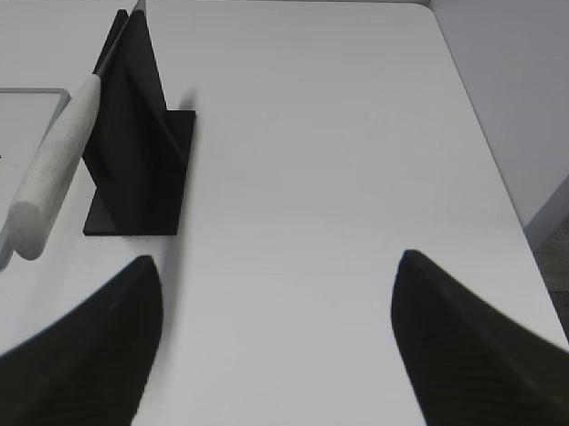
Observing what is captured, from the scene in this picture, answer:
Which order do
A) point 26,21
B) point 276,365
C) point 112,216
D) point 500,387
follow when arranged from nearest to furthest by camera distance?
point 500,387
point 276,365
point 112,216
point 26,21

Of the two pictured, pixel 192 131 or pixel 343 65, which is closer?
pixel 192 131

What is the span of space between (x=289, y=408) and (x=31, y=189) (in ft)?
0.68

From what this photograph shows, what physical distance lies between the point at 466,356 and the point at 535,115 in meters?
0.37

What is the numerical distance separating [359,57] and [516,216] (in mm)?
259

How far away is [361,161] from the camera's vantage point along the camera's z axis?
17.19 inches

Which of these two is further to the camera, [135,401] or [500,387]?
[135,401]

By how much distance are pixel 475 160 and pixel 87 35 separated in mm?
469

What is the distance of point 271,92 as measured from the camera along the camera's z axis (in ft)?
1.62

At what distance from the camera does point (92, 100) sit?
281 mm

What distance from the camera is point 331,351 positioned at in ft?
1.07

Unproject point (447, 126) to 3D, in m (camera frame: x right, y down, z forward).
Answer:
(0.171, -0.091, 0.469)

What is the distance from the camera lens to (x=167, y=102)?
0.48 m

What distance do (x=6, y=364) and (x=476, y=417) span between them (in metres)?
0.08

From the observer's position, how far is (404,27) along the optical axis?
0.57 m

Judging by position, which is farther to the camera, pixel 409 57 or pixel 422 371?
pixel 409 57

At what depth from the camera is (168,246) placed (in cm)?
37.5

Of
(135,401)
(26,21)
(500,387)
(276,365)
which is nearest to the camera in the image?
(500,387)

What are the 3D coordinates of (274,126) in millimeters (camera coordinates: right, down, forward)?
(-10, -90, 461)

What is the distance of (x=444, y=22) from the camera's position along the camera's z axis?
568 millimetres

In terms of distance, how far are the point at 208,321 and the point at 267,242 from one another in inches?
3.20

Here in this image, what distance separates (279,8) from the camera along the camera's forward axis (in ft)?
1.94

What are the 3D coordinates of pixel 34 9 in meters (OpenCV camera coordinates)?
(-0.320, -0.261, 0.569)
